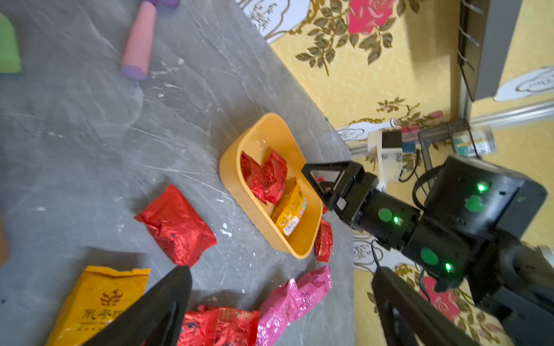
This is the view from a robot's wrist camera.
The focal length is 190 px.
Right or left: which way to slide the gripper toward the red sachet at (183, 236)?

left

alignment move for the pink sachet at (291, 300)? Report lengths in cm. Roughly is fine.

2 cm to the right, then 27 cm down

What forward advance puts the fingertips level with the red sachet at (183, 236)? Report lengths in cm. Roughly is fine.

11 cm

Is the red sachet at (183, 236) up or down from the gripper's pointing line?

down

